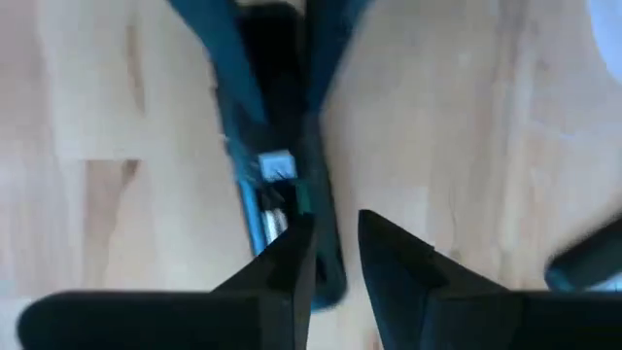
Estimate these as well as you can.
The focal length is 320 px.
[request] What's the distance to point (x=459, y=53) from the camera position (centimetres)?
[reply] 13.9 cm from the camera.
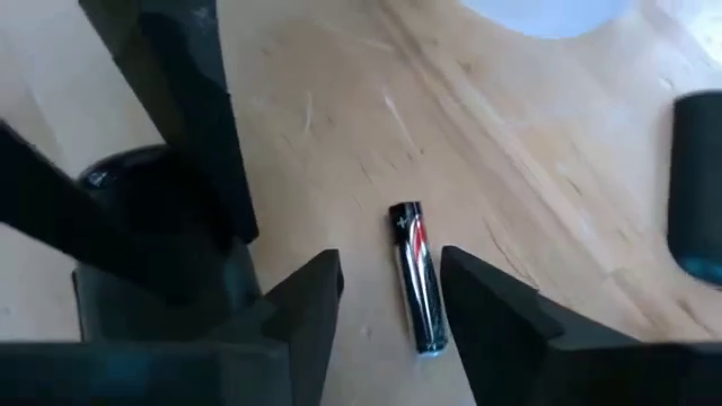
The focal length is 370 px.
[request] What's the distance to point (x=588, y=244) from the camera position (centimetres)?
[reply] 10.8 cm from the camera.
